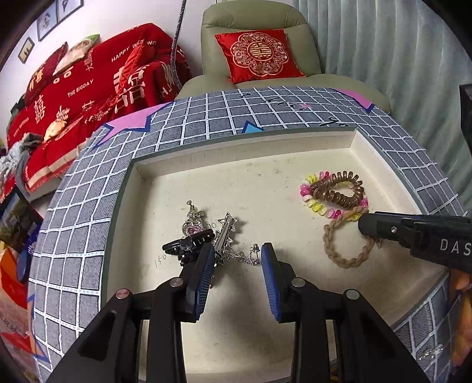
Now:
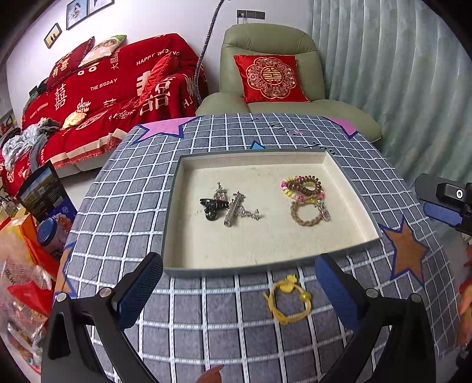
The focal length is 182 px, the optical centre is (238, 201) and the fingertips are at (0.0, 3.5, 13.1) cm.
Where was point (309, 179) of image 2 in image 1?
[345, 178]
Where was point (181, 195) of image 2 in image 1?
[135, 226]
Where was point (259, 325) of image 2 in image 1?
out of view
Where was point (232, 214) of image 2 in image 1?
[217, 263]
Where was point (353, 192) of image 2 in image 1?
[404, 190]
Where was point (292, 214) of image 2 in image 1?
[327, 250]
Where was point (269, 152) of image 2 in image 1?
[271, 136]
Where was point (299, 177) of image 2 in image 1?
[328, 175]
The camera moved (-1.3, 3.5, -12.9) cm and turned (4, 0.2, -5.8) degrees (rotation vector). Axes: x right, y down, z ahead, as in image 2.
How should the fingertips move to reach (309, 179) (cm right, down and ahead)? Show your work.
In image 1: (345, 178)
Lens distortion: too large to triangulate
Depth ≈ 28.9 cm
Right of the camera ≈ 12.1 cm
Down from the camera ≈ -3.7 cm
Offset = (right, down, depth) - fingertips = (12.1, -3.7, 28.9) - (0.0, 3.5, 13.1) = (12.1, -7.2, 15.8) cm
Would the fingertips close on that exact spot? no
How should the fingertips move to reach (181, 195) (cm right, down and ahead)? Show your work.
In image 1: (135, 226)
Lens distortion: too large to triangulate
Depth ≈ 28.2 cm
Right of the camera ≈ -9.1 cm
Down from the camera ≈ -0.9 cm
Offset = (right, down, depth) - fingertips = (-9.1, -0.9, 28.2) - (0.0, 3.5, 13.1) = (-9.1, -4.4, 15.1) cm
Would the fingertips close on that exact spot? no
